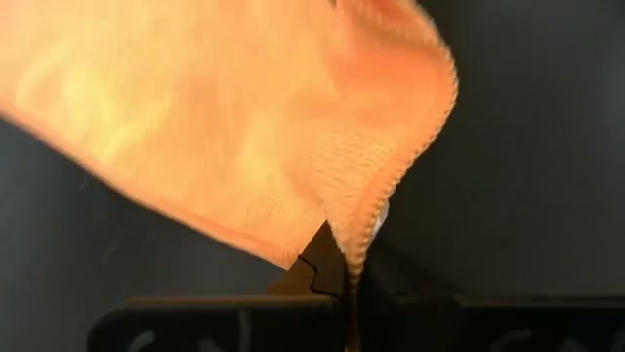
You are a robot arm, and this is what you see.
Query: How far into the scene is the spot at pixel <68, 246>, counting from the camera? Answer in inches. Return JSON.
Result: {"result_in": 6.1}
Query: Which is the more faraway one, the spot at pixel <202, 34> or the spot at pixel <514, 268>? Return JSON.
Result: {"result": "spot at pixel <202, 34>"}
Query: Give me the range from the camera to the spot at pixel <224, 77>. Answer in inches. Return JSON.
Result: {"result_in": 6.1}
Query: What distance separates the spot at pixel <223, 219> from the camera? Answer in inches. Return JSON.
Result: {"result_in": 5.7}
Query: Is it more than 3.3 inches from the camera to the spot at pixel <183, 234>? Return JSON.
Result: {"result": true}
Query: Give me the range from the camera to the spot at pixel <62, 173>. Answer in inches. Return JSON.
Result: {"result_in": 6.7}
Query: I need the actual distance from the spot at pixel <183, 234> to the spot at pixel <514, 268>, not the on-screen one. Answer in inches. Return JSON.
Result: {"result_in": 6.0}
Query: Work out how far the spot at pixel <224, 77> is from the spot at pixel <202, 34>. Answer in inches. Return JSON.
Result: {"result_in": 1.0}
